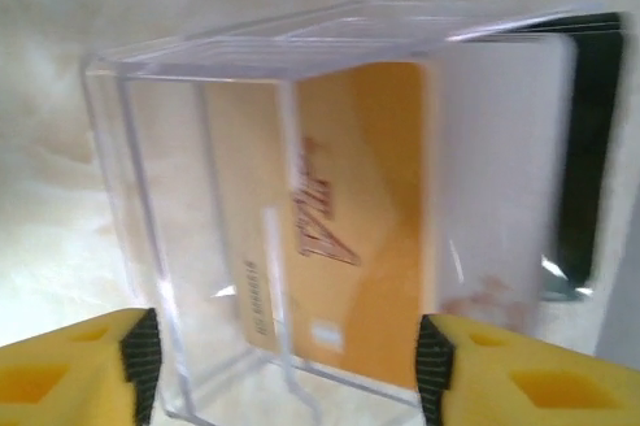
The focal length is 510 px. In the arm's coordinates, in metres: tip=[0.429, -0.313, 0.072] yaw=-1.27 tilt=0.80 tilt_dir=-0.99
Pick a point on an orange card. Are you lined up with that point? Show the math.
Orange card: pixel (370, 198)
Going straight down, the gripper lands at: (142, 245)
Offset right in the image ≈ 0.031 m
Offset up in the image ≈ 0.018 m
Image right, in the arm's axes = (cos(yaw), sin(yaw)) = (cos(-1.27), sin(-1.27)) = (0.296, -0.955)
Image up, in the arm's axes = (-sin(yaw), cos(yaw)) = (0.955, 0.296)
Move = offset right × image right + offset up × image up = 0.031 × (0.296, -0.955) + 0.018 × (0.955, 0.296) = (0.026, -0.024) m
New position = tip + move = (0.429, -0.313) + (0.026, -0.024) = (0.455, -0.337) m
Distance to move = √(0.026² + (-0.024)²) = 0.035 m
Lined up (within 0.02 m)? 0.035 ≥ 0.02, so no
